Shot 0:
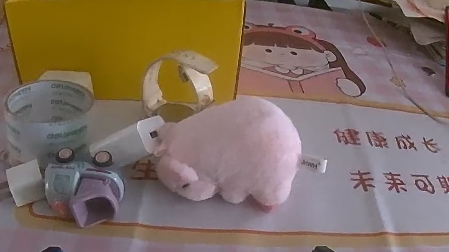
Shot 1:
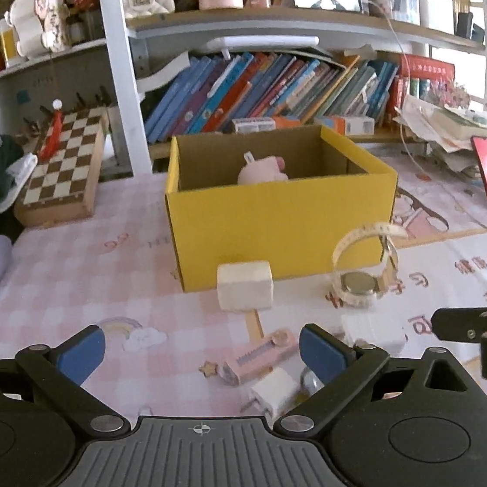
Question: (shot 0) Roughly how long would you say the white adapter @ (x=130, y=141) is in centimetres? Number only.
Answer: 5.7

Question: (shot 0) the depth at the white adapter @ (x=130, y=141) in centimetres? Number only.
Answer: 27.6

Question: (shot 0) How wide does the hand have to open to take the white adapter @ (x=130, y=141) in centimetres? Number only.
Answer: 2.7

